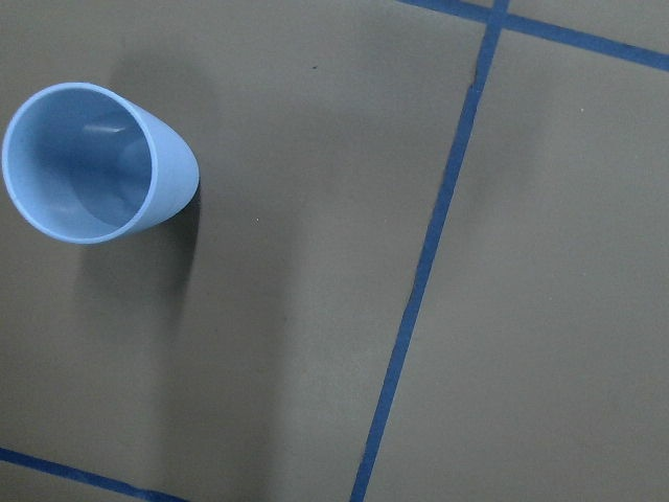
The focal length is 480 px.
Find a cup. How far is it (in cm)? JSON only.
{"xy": [96, 172], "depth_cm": 31.4}
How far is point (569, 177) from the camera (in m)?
0.33
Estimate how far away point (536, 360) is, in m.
0.34
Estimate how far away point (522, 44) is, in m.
0.32
